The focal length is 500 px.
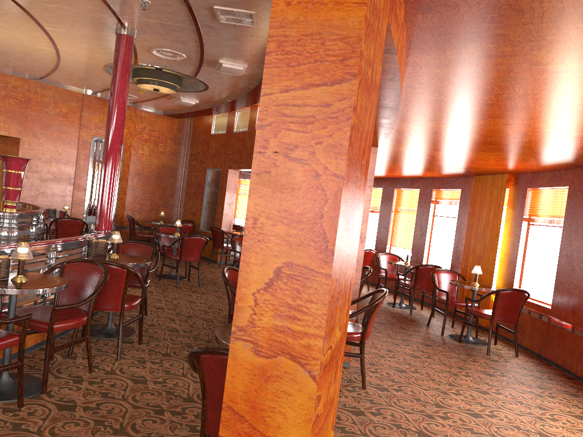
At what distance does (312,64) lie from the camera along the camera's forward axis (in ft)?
4.42

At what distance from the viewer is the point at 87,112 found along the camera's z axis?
10.2 m

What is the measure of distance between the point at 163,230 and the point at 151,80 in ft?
8.40

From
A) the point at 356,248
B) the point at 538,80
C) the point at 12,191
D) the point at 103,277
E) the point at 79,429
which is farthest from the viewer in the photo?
the point at 12,191

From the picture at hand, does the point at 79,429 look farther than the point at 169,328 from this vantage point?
No

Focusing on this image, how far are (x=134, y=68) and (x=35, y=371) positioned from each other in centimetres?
557

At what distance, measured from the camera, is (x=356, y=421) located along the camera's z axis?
3.48 m

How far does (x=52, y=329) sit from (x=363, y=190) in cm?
260

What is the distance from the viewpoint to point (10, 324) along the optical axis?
3282 mm

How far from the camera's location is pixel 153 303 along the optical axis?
631 cm

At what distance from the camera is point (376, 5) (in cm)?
142

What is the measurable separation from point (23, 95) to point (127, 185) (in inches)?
107

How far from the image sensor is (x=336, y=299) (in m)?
1.42

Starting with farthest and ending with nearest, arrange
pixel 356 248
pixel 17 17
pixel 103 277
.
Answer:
pixel 17 17 → pixel 103 277 → pixel 356 248

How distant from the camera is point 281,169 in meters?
1.37

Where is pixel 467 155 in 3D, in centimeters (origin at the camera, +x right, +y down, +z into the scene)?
(201, -80, 578)

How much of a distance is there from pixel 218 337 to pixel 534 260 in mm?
5266

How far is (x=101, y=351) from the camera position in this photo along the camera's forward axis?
426 cm

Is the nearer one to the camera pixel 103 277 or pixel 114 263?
pixel 103 277

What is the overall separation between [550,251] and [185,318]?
14.6 ft

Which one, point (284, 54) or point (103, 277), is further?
point (103, 277)

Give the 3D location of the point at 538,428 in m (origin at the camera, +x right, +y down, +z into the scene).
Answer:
(1.85, 1.52, 3.79)

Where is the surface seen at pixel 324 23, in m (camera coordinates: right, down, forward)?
(0.09, -0.54, 1.34)
